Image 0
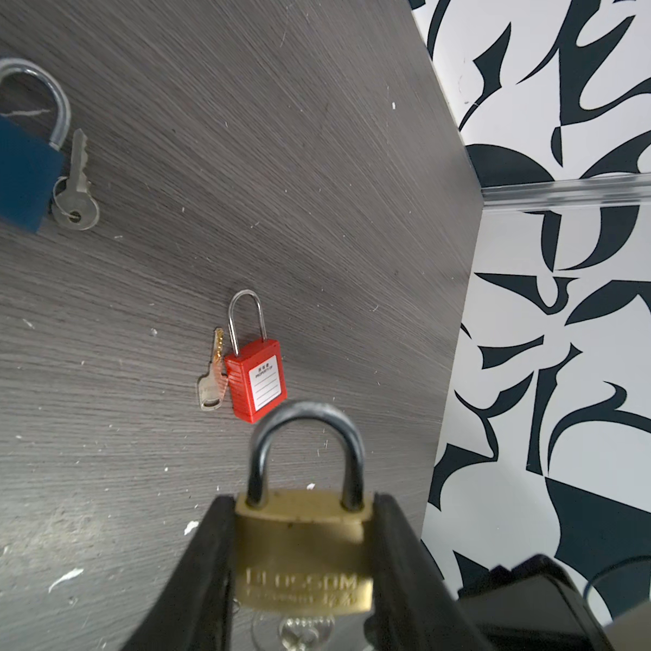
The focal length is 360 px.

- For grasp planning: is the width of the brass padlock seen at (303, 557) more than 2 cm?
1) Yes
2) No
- 1
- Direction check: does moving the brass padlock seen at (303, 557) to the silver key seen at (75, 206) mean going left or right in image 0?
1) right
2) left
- 2
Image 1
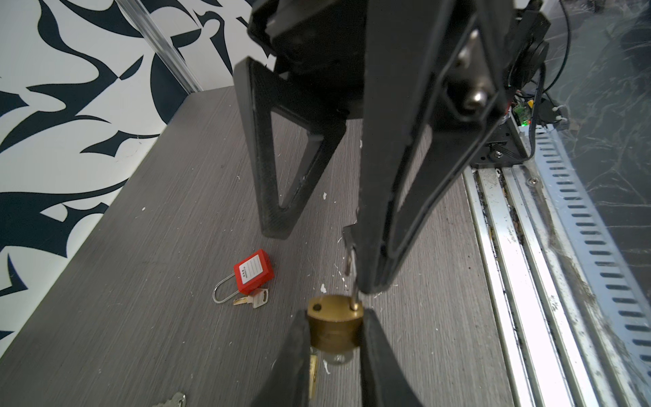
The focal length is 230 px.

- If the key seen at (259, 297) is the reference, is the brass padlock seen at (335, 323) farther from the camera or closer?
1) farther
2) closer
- 2
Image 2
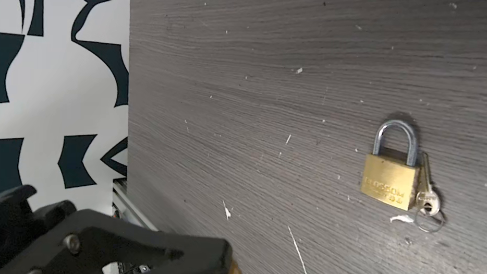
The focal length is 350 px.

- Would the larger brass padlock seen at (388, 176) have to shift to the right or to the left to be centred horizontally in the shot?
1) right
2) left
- 2
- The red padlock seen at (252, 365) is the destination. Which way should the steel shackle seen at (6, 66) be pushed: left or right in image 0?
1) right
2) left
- 1
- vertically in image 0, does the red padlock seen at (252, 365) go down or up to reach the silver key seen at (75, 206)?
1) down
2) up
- 2
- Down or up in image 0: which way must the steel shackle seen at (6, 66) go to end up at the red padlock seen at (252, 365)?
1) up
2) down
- 2
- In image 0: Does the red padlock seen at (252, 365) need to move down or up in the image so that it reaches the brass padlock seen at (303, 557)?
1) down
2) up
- 1
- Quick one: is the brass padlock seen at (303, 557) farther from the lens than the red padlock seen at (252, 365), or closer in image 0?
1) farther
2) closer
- 2
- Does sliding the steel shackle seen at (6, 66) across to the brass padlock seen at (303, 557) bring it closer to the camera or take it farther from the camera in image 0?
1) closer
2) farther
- 1
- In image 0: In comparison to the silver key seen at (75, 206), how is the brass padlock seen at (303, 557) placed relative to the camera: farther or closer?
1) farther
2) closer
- 2
